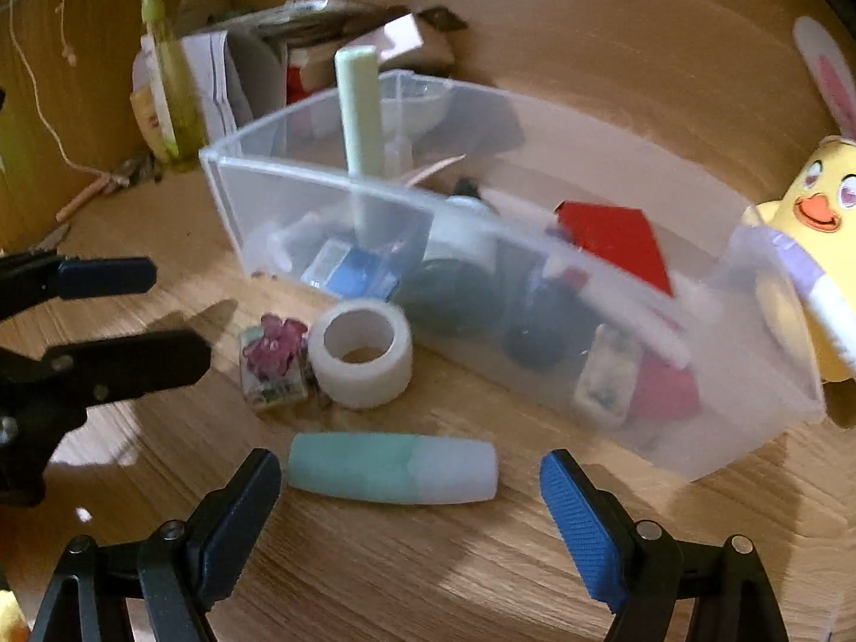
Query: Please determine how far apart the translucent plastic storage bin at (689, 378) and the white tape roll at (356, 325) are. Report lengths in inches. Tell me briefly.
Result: My estimate is 4.8 in.
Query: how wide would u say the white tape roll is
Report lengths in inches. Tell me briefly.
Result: I'd estimate 1.5 in.
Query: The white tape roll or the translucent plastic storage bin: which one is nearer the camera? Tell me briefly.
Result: The translucent plastic storage bin is nearer the lens.
